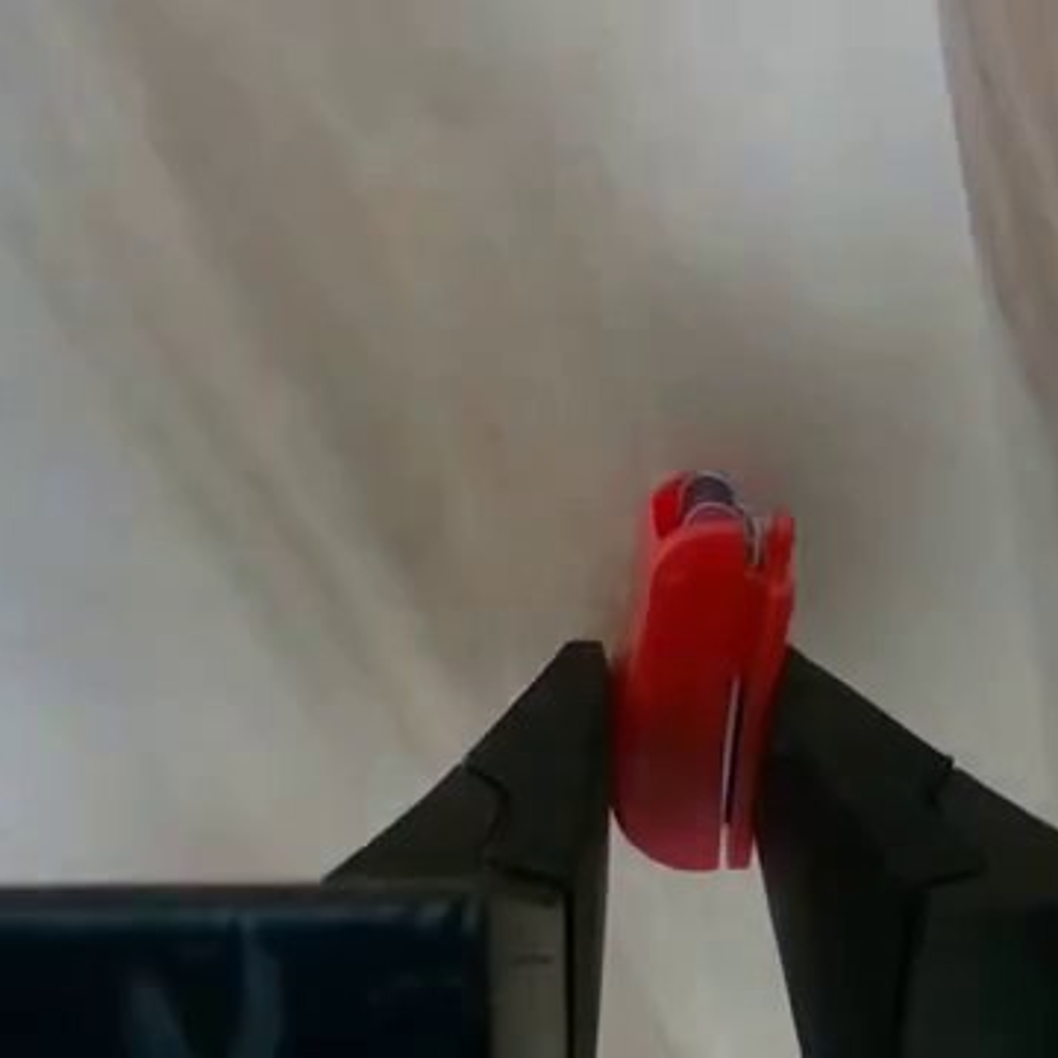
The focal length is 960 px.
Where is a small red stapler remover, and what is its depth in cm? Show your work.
Position in the image: (700, 671)
Endpoints: (617, 659), (774, 684)
Size in the image = sqrt((774 - 617)**2 + (684 - 659)**2) = 159 px
Actual size ~ 1.7 cm
Distance from the camera = focal length * actual size / size in the image = 960 * 1.7 / 159 = 10.3 cm
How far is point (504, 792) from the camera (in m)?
0.070
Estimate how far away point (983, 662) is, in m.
0.125
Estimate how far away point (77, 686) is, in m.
0.112
